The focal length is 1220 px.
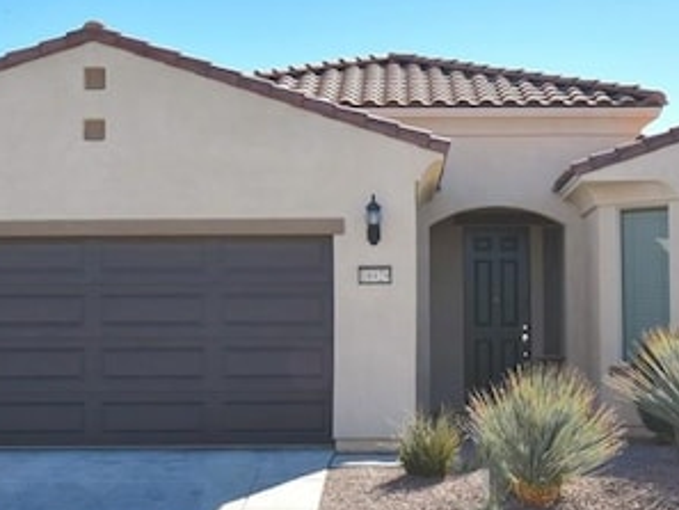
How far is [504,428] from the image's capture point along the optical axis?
32.4 ft

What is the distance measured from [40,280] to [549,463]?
622 centimetres

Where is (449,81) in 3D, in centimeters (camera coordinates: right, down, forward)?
(158, -251, 1753)

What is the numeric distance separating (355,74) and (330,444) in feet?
23.3

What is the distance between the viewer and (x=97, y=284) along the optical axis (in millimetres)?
13211

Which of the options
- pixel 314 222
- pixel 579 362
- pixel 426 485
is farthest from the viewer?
pixel 579 362

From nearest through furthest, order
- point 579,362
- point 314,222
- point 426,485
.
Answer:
point 426,485 < point 314,222 < point 579,362

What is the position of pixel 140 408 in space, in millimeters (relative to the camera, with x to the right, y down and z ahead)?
(-2080, 1605, 13062)

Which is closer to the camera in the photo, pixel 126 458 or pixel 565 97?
pixel 126 458

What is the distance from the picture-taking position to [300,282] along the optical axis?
42.8 ft

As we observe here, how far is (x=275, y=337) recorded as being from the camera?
13033 millimetres

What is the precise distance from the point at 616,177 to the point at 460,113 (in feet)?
8.77

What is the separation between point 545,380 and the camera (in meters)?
10.7

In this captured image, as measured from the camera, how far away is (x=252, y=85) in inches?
513

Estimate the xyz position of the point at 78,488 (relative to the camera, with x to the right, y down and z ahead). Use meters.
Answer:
(-2.33, 2.09, 11.22)

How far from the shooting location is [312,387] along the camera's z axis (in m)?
12.9

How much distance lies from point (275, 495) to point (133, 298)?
128 inches

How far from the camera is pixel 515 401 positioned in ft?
33.1

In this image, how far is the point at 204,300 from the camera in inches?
517

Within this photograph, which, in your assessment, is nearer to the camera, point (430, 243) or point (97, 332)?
point (97, 332)

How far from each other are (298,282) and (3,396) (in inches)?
131

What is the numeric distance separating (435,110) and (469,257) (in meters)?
2.06

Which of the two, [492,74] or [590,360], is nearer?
[590,360]
